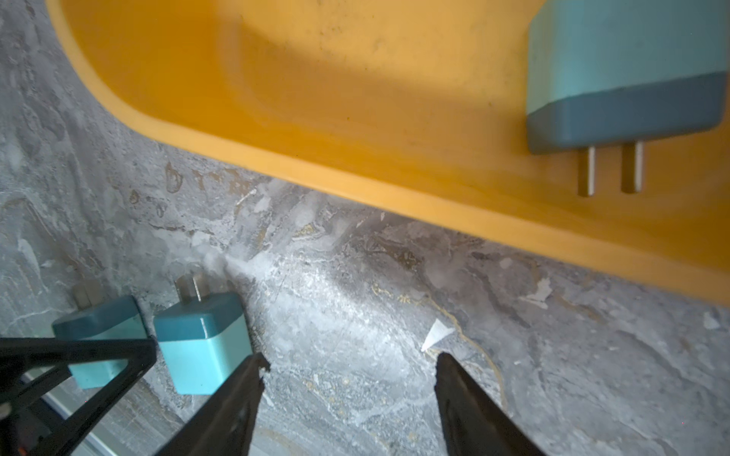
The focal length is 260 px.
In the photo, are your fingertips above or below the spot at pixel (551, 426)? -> above
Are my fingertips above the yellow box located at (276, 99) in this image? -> no
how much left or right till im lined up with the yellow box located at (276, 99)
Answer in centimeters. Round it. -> 4 to the left
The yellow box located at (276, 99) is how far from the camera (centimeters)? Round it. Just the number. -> 13
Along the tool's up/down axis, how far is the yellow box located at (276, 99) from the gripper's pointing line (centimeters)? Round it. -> 8 up
